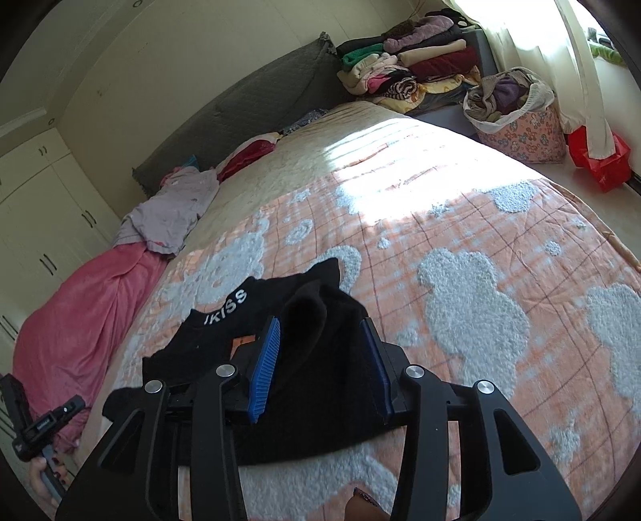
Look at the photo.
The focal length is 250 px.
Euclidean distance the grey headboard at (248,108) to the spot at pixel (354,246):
187.8 cm.
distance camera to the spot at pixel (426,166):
40.5 cm.
